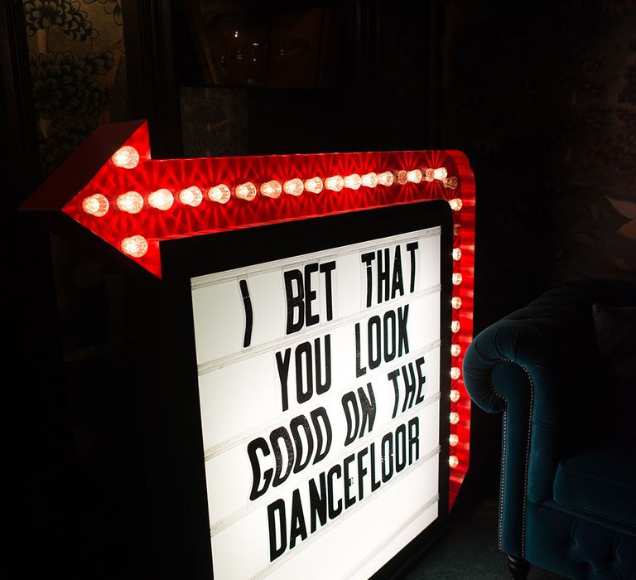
Figure out whether the black letter on sign at (247,312) or the armchair armrest at (540,393) is nearer the camera.
The black letter on sign is closer.
Estimate how far from the lens the illuminated light box sign at (290,337) is. Roughly is fine.
About 1.8 m from the camera.
Width across the illuminated light box sign at (290,337), please. Roughly is fine.
1.0 m or so.
